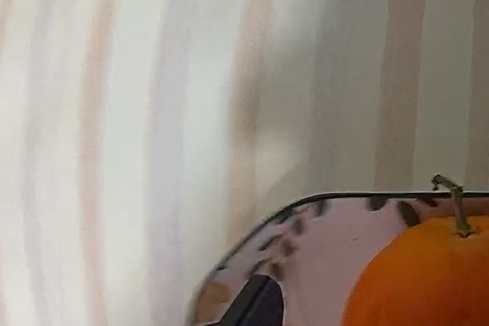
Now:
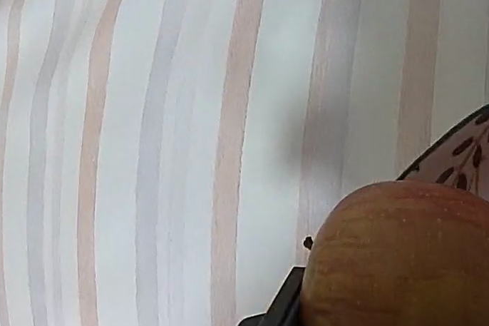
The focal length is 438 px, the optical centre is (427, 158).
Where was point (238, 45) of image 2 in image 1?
[86, 124]
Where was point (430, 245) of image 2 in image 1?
out of view
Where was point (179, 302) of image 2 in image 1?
out of view
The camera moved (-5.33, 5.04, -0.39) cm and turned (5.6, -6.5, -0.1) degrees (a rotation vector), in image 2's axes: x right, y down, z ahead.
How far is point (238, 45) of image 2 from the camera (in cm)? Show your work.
Match in image 1: (86, 124)
Lens distortion: too large to triangulate
Estimated depth ≈ 17.6 cm
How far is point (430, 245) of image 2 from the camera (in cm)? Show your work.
Match in image 1: out of view, so can't triangulate
Estimated depth ≈ 9.3 cm
